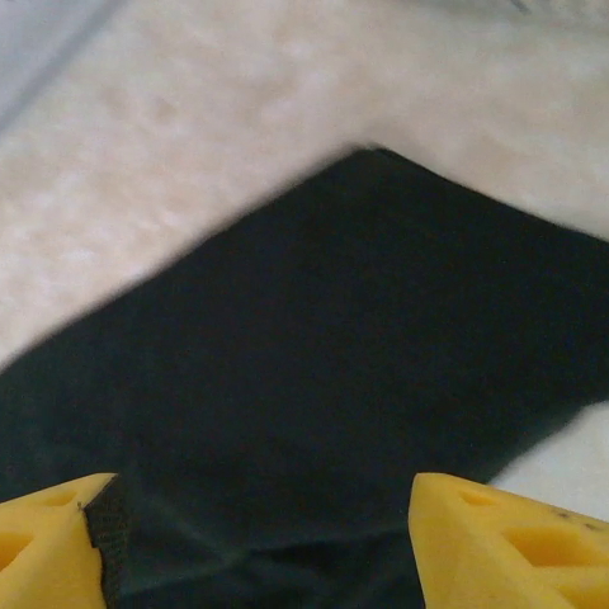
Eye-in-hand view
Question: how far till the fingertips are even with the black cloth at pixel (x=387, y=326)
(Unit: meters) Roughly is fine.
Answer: around 0.12 meters

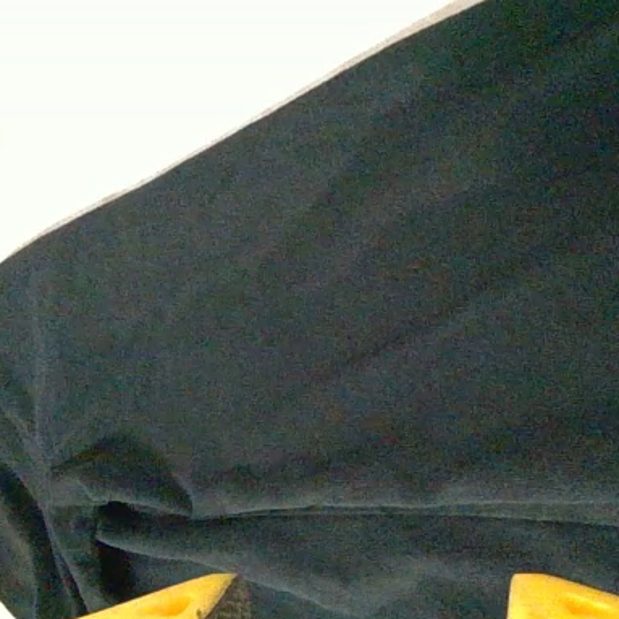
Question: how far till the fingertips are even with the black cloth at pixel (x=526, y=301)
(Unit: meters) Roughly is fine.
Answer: around 0.09 meters

